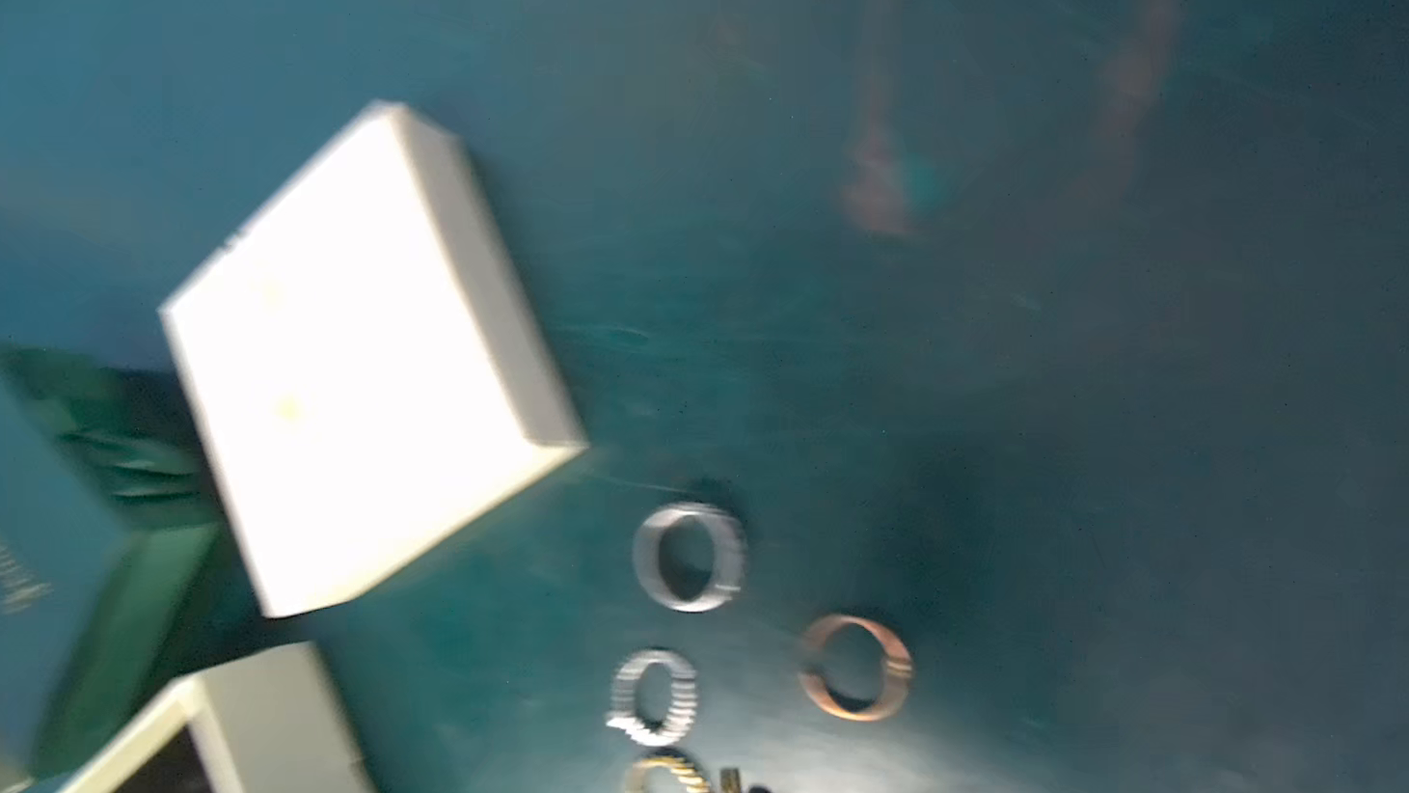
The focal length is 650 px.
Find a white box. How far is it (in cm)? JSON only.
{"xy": [373, 389], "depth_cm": 15.5}
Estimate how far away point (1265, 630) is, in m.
0.116
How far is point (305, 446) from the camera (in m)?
0.162
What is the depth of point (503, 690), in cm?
16.9
